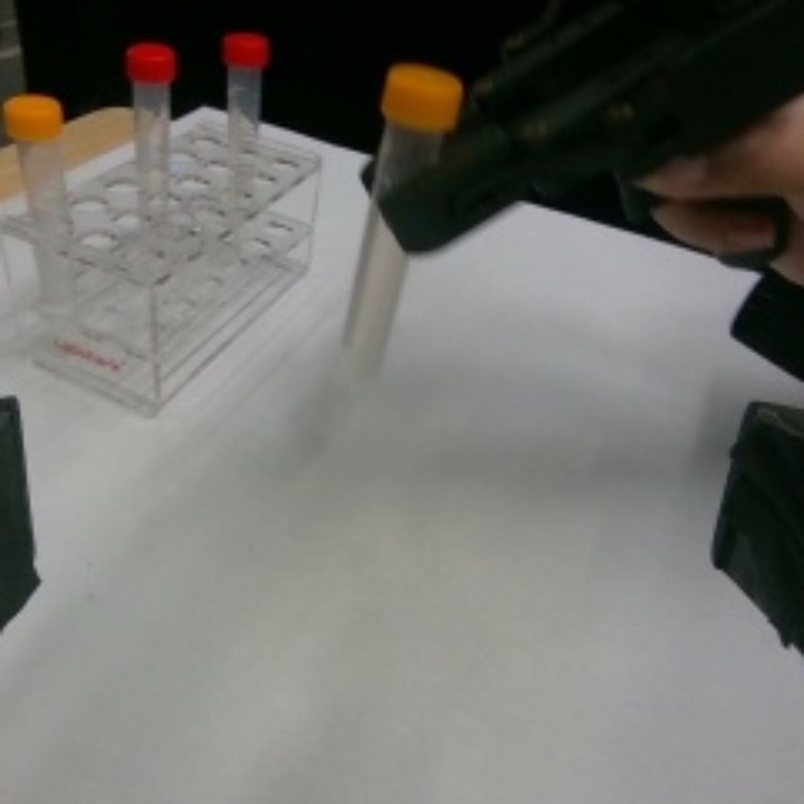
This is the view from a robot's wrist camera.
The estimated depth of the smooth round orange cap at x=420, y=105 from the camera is 19.8 centimeters.
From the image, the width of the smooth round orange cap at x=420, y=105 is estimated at 2.0 centimeters.
